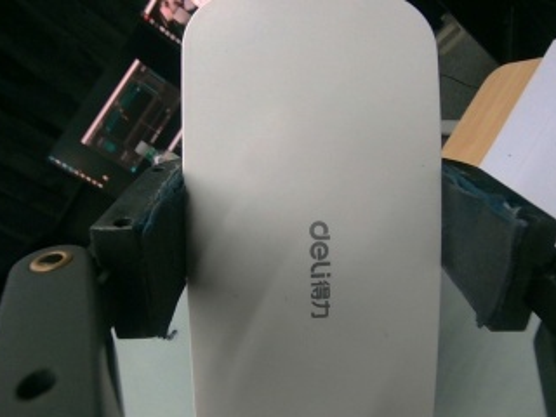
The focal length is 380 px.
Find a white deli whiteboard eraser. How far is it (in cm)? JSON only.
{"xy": [311, 160], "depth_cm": 9.1}
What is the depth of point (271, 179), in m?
0.092
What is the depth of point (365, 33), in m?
0.087
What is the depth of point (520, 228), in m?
0.066
